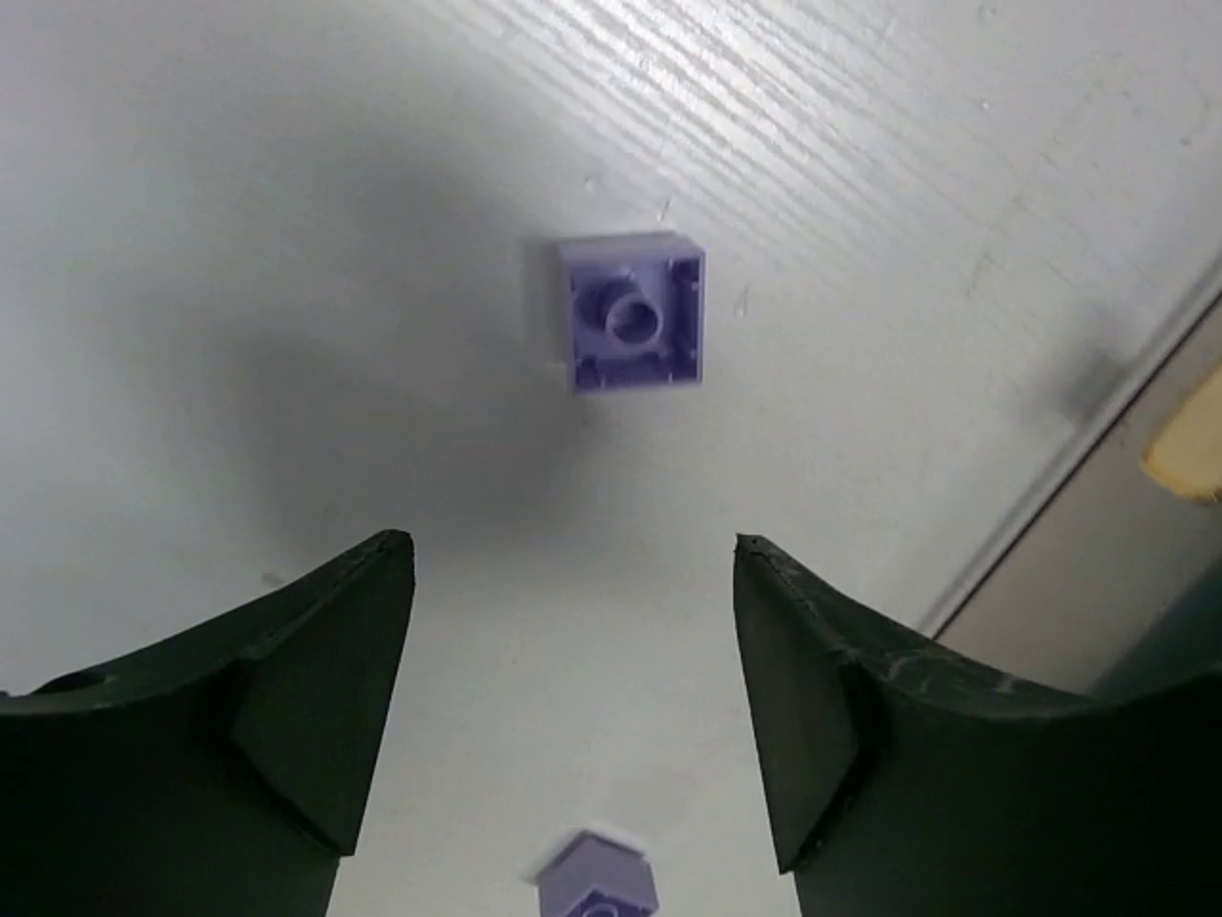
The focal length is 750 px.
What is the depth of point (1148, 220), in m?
0.198
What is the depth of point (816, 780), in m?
0.092
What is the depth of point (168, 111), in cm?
15.9
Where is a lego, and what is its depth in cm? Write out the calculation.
Location: (634, 287)
Edges: (567, 317), (701, 305)
Size in pixels = √((701 − 567)² + (317 − 305)²) = 135 px
Real size ≈ 3.0 cm
Depth = focal length × real size / size in pixels = 750 × 3.0 / 135 = 16.7 cm
